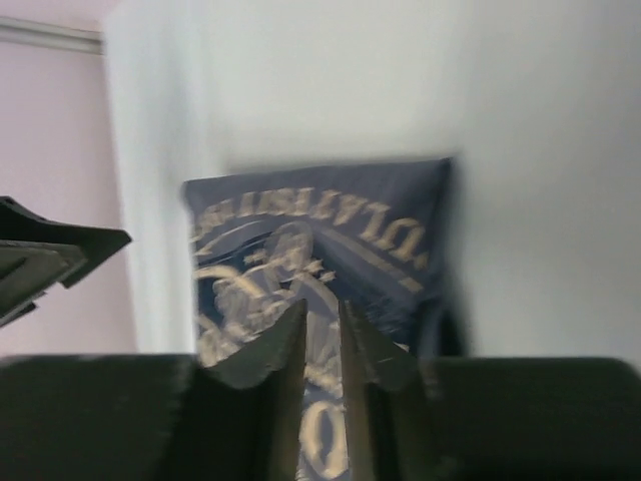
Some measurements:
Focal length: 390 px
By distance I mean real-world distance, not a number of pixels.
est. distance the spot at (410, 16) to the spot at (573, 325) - 16cm
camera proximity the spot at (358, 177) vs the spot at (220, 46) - the spot at (358, 177)
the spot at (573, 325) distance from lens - 16cm
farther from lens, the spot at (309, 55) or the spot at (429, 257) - the spot at (309, 55)
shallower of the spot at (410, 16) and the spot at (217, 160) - the spot at (410, 16)
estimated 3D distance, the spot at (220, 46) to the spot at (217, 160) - 10cm
